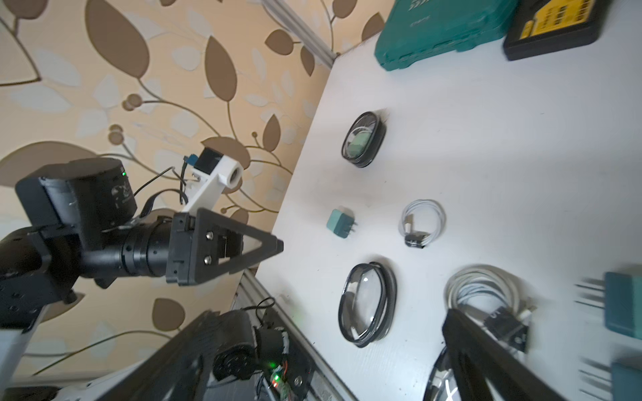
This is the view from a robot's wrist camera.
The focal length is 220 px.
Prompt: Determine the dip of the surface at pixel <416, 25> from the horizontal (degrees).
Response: Approx. 1 degree

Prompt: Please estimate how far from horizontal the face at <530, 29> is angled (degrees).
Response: Approx. 4 degrees

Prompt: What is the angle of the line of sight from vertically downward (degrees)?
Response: Approx. 55 degrees

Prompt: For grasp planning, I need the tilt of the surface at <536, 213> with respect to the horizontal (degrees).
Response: Approx. 0 degrees

